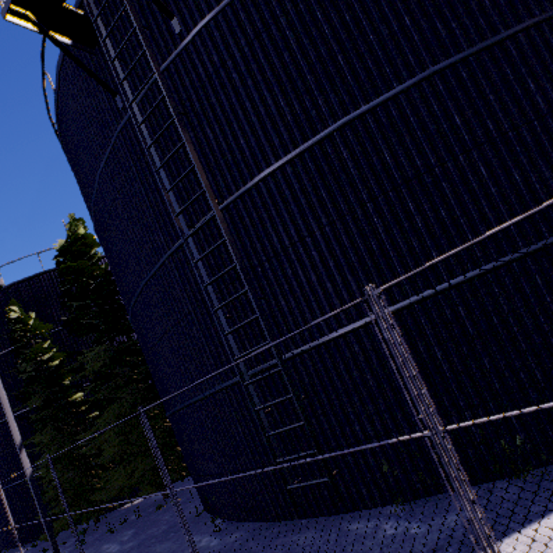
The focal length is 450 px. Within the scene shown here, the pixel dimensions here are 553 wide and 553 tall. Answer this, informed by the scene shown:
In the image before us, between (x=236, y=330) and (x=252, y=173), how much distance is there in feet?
9.60

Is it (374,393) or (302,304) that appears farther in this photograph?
(302,304)

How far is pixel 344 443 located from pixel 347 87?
5.90 m

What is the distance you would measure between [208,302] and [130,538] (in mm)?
8579

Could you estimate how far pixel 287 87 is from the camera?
27.0ft

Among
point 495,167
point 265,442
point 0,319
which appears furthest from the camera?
point 0,319

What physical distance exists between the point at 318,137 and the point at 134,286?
6098 millimetres

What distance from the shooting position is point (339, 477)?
7522 mm

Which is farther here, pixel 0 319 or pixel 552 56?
pixel 0 319

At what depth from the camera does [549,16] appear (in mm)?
7648

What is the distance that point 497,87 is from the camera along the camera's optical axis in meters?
7.48

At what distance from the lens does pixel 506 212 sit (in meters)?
7.08

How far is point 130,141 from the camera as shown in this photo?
10168mm

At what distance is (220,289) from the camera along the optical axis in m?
8.83

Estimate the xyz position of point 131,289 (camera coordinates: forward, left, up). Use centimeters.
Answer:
(1159, 388, -39)

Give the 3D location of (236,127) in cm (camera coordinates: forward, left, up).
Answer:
(856, 79, 262)

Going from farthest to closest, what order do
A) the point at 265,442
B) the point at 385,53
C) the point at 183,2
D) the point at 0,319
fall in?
1. the point at 0,319
2. the point at 183,2
3. the point at 265,442
4. the point at 385,53

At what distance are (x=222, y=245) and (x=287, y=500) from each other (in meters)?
5.12

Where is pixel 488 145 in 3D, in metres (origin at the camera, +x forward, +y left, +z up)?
(7.31, -3.09, 1.86)

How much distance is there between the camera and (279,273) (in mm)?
8122

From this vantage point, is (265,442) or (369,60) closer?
(369,60)

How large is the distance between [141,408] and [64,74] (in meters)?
9.02

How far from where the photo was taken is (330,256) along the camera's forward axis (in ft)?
25.3
